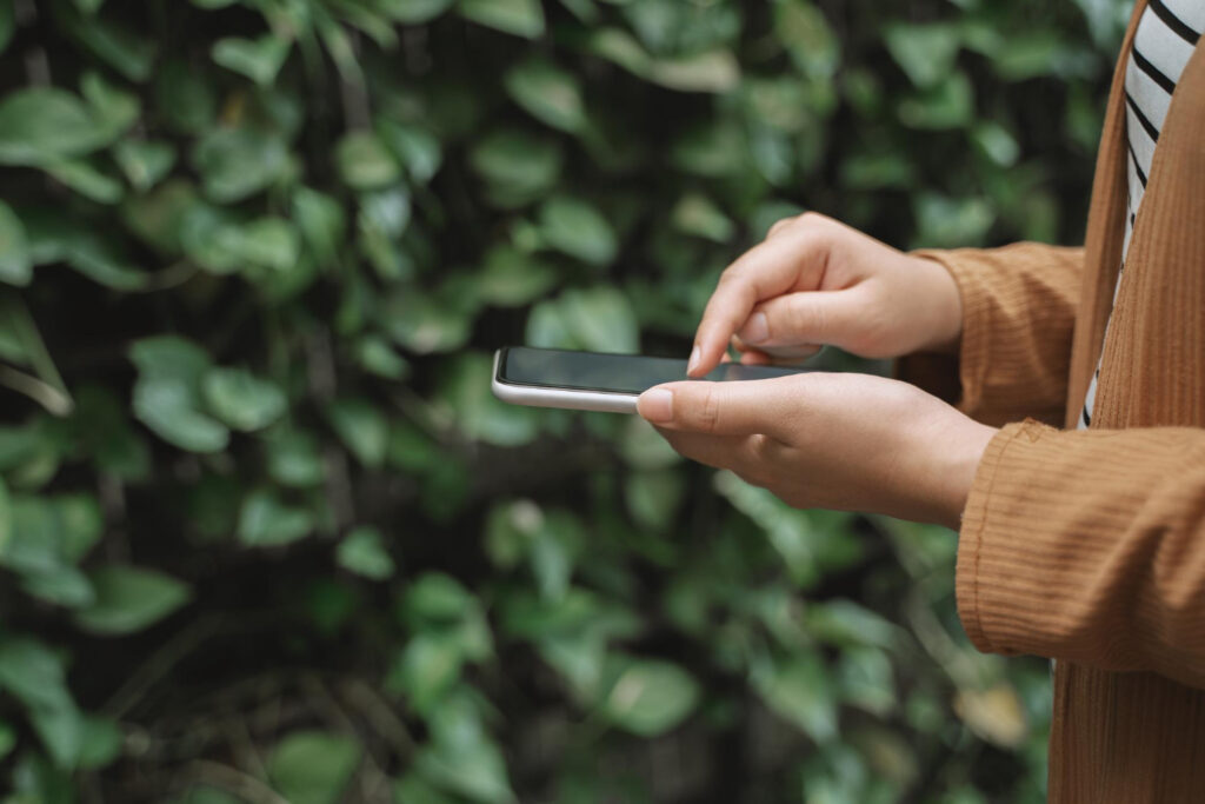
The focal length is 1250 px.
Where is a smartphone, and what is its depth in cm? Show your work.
Pixel: (598, 378)
Edge pixels: (494, 380), (805, 370)
Size in pixels = sqrt((805 - 494)**2 + (380 - 370)**2) = 311 px
True size ~ 12.3 cm
Depth = focal length * true size / size in pixels = 1250 * 12.3 / 311 = 49.4 cm
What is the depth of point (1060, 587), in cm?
38.8
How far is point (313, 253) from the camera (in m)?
0.68
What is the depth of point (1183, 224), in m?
0.39
